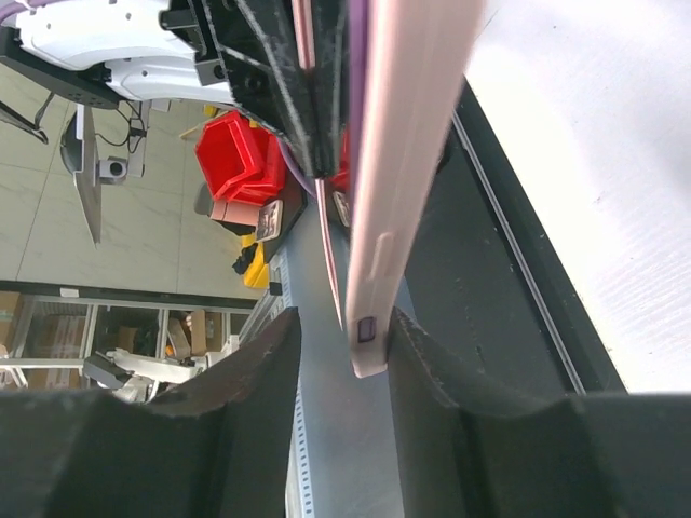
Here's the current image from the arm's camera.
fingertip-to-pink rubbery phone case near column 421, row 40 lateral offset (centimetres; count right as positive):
1
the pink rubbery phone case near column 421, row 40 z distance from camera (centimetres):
5
